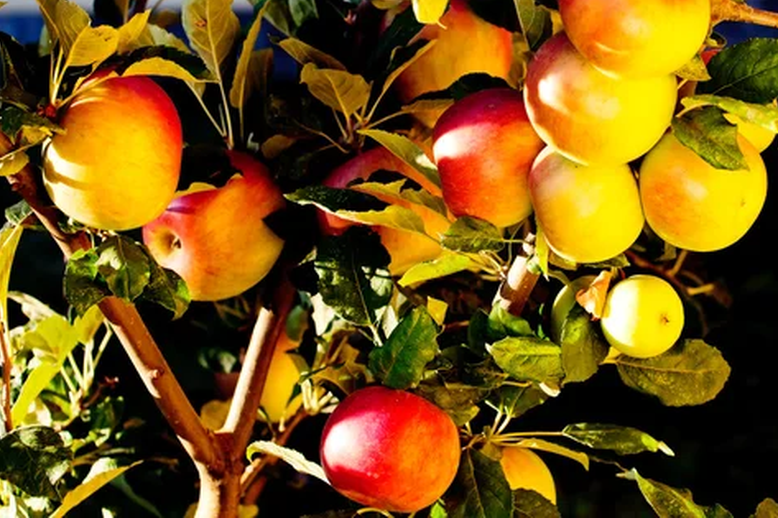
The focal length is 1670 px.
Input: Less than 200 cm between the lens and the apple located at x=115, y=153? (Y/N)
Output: Y.
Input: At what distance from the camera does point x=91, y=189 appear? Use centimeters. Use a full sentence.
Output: In this image, the depth of point x=91, y=189 is roughly 88.6 cm.
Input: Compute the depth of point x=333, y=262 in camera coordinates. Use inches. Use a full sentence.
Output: Measured from the camera, point x=333, y=262 is 38.4 in away.
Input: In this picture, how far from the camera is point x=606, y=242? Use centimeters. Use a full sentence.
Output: Point x=606, y=242 appears at a camera distance of 84.5 cm.
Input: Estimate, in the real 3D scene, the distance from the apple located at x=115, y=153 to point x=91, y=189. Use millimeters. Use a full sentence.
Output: Taking depth into account, the apple located at x=115, y=153 and point x=91, y=189 are 23 mm apart.
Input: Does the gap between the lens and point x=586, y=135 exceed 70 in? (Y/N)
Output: N.
